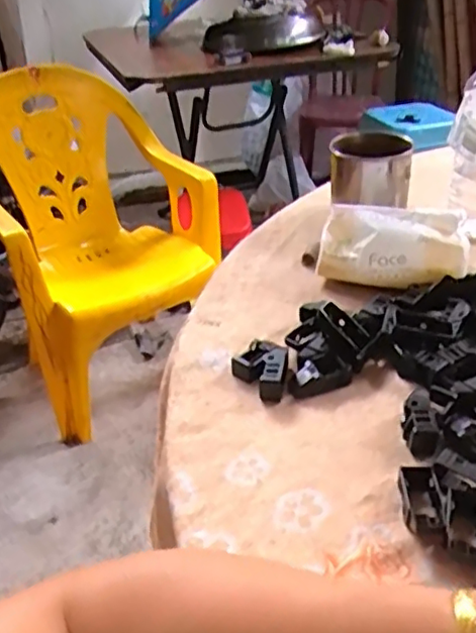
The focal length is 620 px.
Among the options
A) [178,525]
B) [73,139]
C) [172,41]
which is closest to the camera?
[178,525]

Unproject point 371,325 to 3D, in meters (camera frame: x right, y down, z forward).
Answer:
(0.113, 0.008, 0.522)

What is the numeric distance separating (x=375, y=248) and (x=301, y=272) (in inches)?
4.08

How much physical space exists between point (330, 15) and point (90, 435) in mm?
1963

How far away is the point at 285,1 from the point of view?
6.591ft

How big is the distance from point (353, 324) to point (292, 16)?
5.723ft

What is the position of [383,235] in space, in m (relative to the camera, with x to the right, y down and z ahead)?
(0.137, -0.076, 0.580)

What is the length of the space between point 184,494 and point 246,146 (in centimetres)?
261.8

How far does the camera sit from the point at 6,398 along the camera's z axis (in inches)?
66.82

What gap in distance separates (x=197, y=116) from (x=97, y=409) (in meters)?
1.162

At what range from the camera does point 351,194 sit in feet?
2.369

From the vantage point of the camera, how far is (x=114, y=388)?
1787 millimetres

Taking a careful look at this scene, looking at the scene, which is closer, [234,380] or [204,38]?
[234,380]

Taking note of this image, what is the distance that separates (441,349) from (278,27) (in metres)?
1.754

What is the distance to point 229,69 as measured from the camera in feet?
6.008

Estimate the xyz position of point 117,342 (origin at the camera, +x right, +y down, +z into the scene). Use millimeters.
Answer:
(-357, 78, 1830)

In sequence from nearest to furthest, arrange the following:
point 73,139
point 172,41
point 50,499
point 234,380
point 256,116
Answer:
point 234,380 < point 50,499 < point 73,139 < point 172,41 < point 256,116

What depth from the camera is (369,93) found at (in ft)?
8.698

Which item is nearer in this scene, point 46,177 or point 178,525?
point 178,525

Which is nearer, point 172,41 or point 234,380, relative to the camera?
point 234,380

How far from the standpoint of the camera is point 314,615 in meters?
0.269

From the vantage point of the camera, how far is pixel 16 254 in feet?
4.410

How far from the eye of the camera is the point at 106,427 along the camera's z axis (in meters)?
1.590
